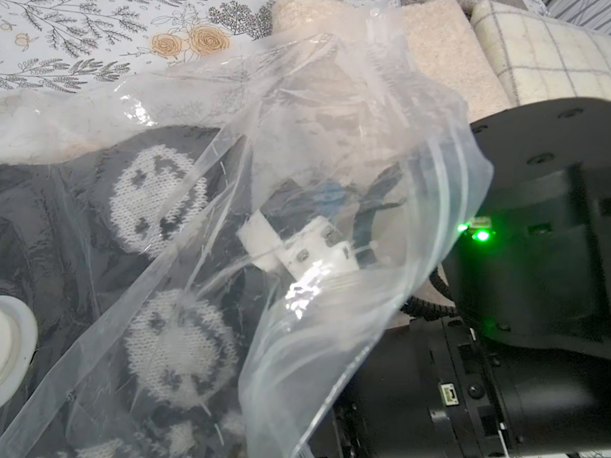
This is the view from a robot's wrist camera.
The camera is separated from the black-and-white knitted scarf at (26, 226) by 0.21 metres.
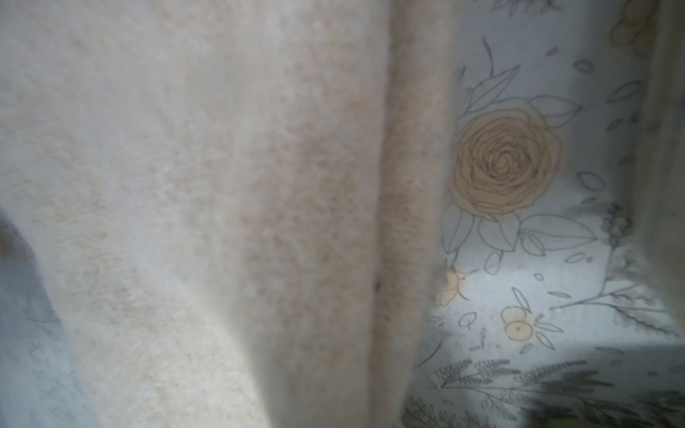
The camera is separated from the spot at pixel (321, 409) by 0.06 metres.
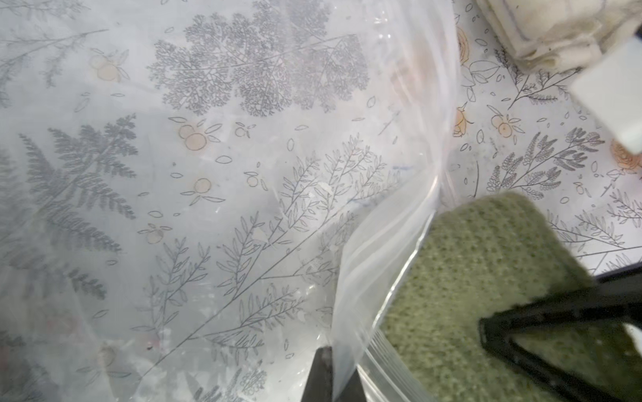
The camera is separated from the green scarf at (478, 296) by 0.12 metres.
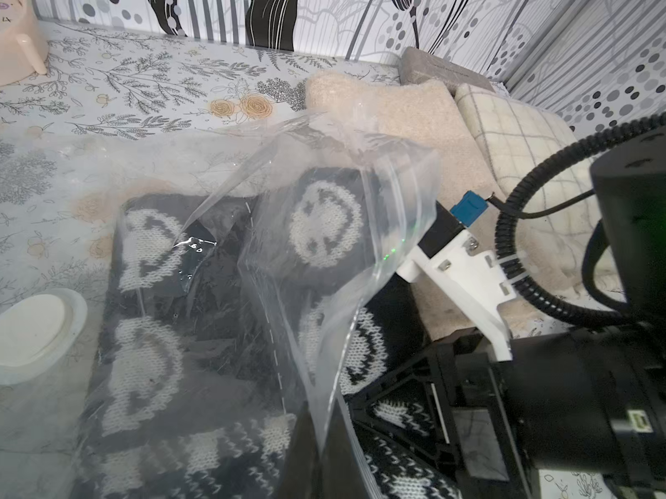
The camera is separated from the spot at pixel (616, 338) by 0.13 metres.
